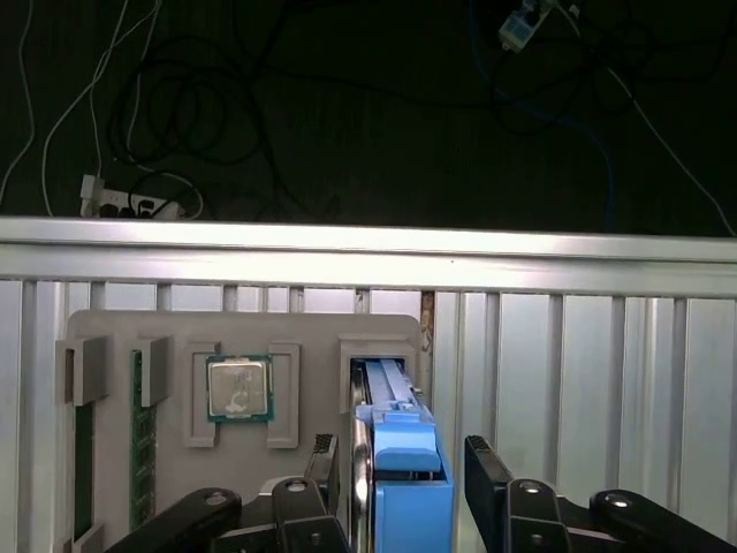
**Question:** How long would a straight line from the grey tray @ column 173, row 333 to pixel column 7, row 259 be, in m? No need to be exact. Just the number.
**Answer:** 0.11

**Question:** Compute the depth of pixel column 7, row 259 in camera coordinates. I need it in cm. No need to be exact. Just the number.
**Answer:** 27

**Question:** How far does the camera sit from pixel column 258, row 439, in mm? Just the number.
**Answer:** 265

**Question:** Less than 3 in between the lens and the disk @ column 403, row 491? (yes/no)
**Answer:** No.

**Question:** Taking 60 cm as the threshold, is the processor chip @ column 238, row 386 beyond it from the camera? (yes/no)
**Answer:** No.

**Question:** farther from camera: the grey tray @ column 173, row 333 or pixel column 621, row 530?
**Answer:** grey tray @ column 173, row 333

